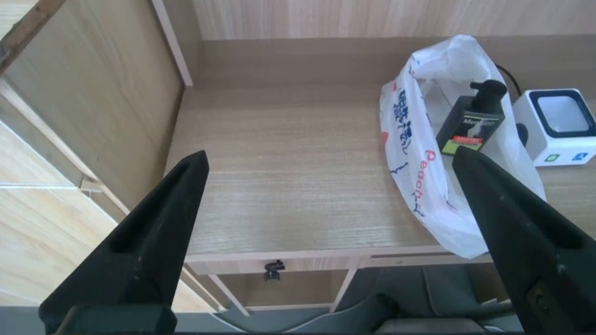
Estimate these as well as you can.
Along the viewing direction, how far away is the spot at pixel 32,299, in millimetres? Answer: 826mm.
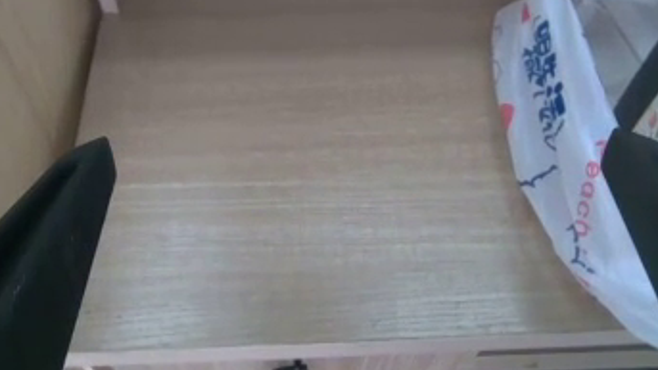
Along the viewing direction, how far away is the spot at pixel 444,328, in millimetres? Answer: 437mm.
